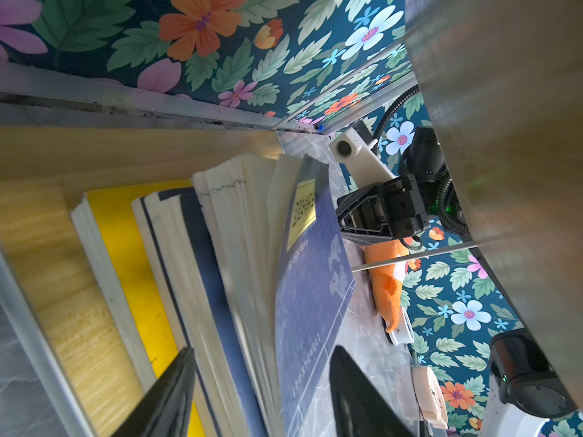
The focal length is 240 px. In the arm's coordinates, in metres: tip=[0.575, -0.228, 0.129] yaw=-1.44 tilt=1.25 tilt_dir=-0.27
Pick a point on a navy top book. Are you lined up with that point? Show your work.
Navy top book: pixel (310, 303)
Where the gripper would land if lowered straight down: (224, 366)
Gap right in the picture ≈ 0.064 m
Gap up in the picture ≈ 0.038 m
Picture right, in the arm's axes = (cos(yaw), sin(yaw)) = (cos(-1.44), sin(-1.44)) = (0.130, -0.991)
Picture up, in the arm's axes = (-sin(yaw), cos(yaw)) = (0.991, 0.130)
Move = gap right * picture right + gap up * picture up = 0.064 * (0.130, -0.991) + 0.038 * (0.991, 0.130) = (0.046, -0.058) m
Target = tip + move = (0.575, -0.228) + (0.046, -0.058) = (0.621, -0.286) m
Length of the move = sqrt(0.046^2 + (-0.058)^2) = 0.074 m
Lined up (within 0.02 m)? 0.074 >= 0.02, so no
